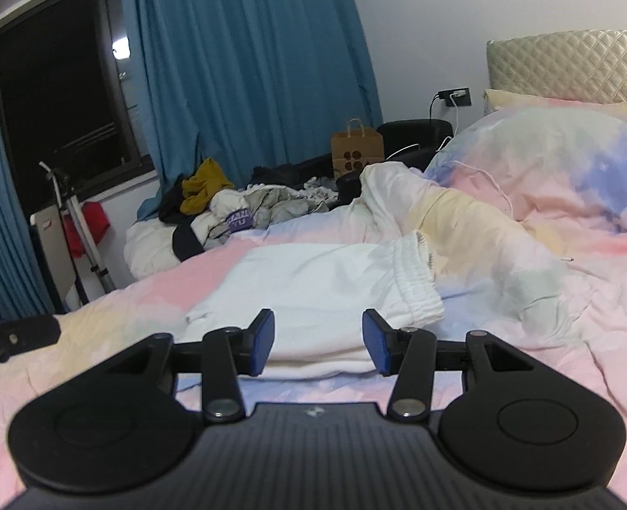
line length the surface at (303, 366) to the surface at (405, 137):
154 centimetres
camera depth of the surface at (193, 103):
150 centimetres
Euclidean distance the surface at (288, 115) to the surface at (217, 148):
46 centimetres
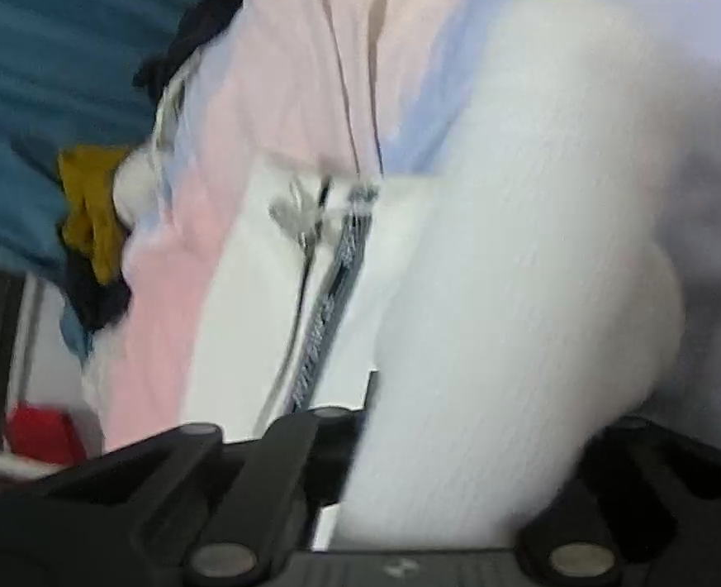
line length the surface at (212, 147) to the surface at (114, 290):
86 centimetres
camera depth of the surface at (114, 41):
140 centimetres
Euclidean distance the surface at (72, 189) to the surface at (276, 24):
102 centimetres
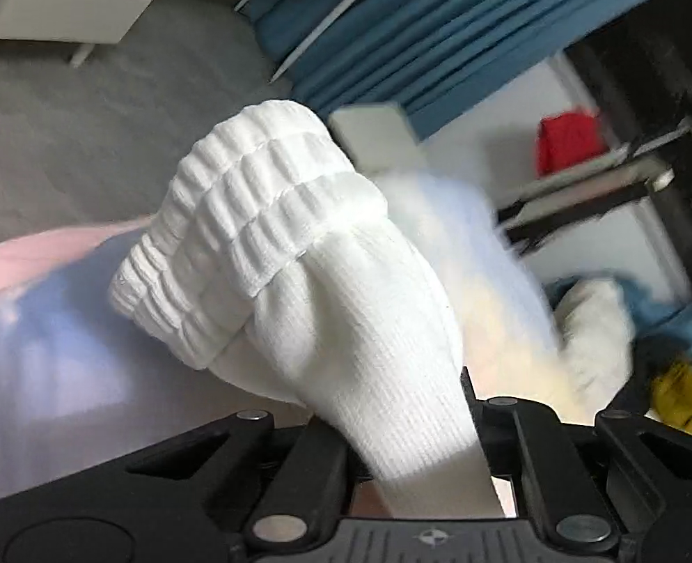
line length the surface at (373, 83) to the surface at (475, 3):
46 centimetres
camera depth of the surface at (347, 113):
117 centimetres
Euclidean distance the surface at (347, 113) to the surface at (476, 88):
69 centimetres
